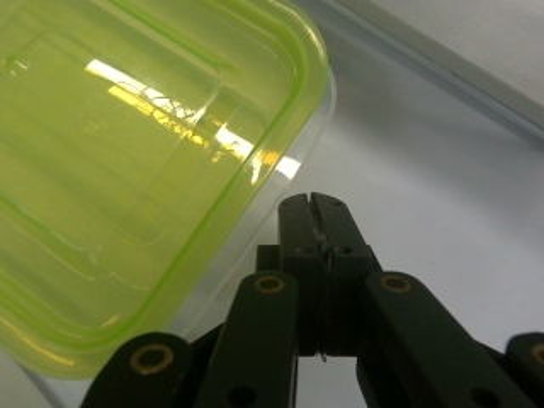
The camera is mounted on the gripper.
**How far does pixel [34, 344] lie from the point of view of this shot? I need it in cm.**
The depth is 11.6 cm.

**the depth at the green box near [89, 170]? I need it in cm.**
Estimated at 13.8 cm.

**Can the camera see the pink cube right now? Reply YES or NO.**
NO

